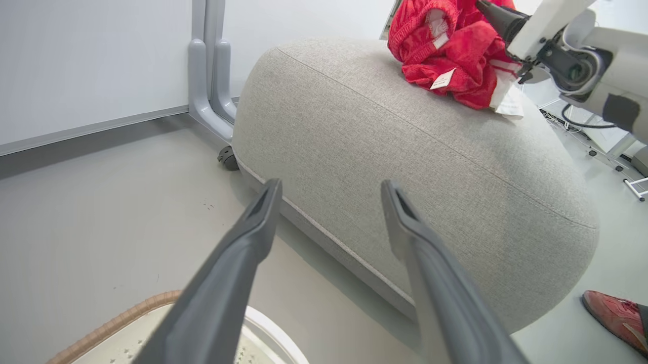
Looking from the camera, how much further away is pixel (308, 187) than the seat located at (404, 167) in centimeters? Round it. Number only. 8
Looking from the camera, how much further away is pixel (243, 99) than pixel (501, 162) in centimeters? Round it. Number only. 13
What's the camera's distance to pixel (310, 215) in centimeters? Round it. Number only. 41
Depth of pixel (115, 275) from the viewer in centimeters? Round it. Number only. 36
So how far is pixel (89, 232) from pixel (501, 162) in centimeters? Round it. Number only. 61
